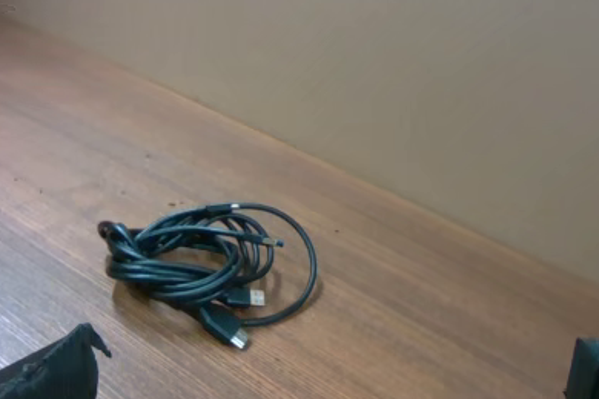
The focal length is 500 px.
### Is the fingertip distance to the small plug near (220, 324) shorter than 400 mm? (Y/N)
Y

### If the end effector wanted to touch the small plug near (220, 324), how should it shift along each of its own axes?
left: 85 mm, down: 164 mm and forward: 201 mm

